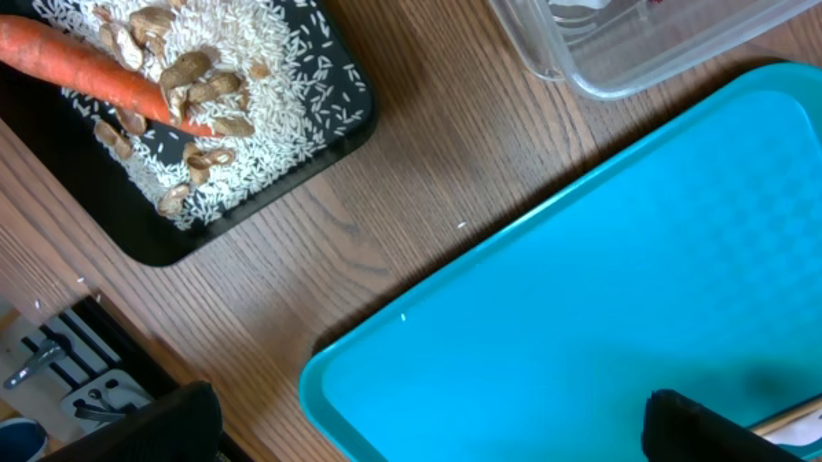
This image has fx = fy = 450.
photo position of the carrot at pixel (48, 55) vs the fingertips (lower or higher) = higher
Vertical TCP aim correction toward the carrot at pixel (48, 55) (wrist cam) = up
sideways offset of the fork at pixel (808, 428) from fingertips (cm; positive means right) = +29.6
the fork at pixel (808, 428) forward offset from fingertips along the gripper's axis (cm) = 18.1
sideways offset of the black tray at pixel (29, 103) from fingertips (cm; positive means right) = -24.9
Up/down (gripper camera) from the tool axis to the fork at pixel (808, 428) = down
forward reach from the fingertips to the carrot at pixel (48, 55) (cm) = 19.8
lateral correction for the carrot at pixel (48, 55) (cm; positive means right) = -21.5
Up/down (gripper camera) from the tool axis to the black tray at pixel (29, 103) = up
